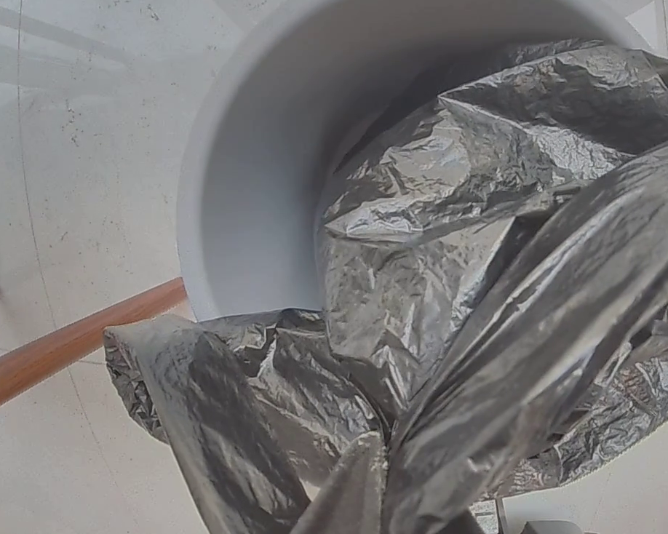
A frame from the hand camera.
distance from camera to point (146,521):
0.592m
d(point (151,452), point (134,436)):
0.036m
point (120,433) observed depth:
0.528m
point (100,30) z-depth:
0.360m
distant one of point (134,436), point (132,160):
Point (134,436)
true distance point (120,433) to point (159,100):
0.483m
